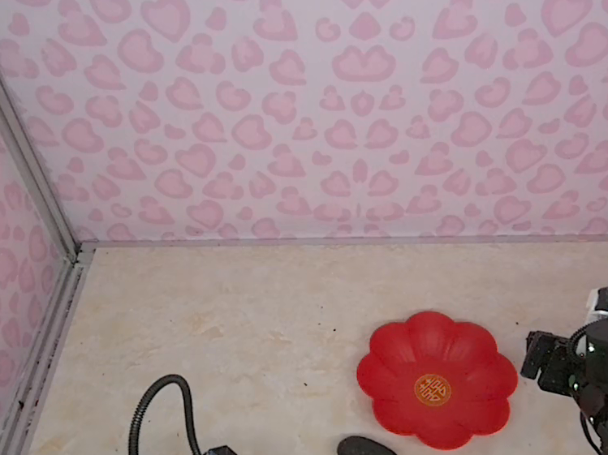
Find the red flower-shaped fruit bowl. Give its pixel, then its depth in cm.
(441, 382), 102.3 cm
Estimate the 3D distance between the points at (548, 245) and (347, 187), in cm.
42.9
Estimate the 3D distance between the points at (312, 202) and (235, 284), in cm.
22.2
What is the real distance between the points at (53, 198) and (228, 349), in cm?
46.2
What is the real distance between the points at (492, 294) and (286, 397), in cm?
44.0
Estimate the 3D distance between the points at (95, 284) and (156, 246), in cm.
14.2
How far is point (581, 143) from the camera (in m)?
1.104
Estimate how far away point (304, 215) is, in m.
1.220
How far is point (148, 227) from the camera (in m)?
1.241
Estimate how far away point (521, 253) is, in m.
1.219
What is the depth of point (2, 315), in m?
1.047
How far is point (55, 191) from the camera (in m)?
1.166
